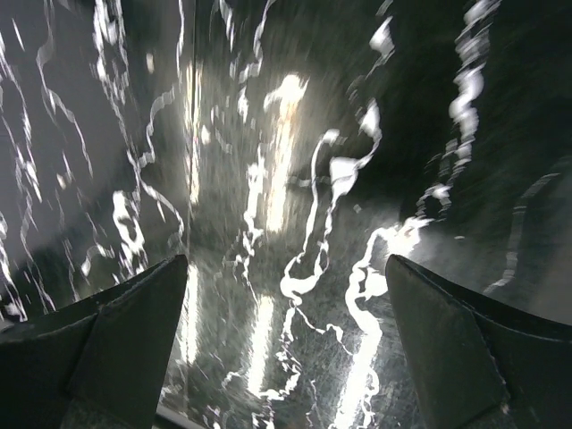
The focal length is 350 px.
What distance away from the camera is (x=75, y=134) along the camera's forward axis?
0.753 feet

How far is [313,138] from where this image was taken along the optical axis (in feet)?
0.559

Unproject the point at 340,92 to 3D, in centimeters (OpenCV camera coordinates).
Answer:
(2.3, -5.7, 15.7)

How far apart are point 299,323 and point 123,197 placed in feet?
0.470

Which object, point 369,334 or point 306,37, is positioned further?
point 369,334

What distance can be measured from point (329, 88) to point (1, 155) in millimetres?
266

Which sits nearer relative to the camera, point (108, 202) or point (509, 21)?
point (509, 21)

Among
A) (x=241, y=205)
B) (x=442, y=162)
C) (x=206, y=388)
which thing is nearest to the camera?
(x=442, y=162)

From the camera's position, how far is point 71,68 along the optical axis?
0.210m

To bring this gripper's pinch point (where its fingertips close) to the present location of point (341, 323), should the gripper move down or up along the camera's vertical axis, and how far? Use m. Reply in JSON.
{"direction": "down", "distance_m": 0.042}

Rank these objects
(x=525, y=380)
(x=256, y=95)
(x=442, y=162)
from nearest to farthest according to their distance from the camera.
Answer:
1. (x=525, y=380)
2. (x=442, y=162)
3. (x=256, y=95)

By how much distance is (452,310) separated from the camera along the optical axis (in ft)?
0.295

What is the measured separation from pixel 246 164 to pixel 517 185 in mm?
128

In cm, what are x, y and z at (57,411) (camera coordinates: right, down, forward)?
(-4.6, 3.8, 6.8)

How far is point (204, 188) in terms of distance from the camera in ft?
0.677

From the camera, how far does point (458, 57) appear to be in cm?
13.6

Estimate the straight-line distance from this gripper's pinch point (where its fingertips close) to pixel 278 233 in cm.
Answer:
5.1

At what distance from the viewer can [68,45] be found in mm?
205

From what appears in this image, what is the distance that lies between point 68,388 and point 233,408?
240 mm

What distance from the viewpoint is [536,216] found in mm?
146

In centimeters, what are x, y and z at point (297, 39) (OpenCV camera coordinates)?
(0.3, -8.0, 15.6)

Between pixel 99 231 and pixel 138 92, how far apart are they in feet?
0.376

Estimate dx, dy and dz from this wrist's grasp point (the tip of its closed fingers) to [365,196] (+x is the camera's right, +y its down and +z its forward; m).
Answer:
(0.039, -0.030, 0.022)

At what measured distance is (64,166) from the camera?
246 millimetres

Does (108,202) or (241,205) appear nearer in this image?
(241,205)

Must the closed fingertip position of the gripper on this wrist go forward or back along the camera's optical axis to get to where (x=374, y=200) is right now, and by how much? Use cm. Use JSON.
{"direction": "forward", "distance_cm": 2.1}

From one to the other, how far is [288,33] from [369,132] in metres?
0.058
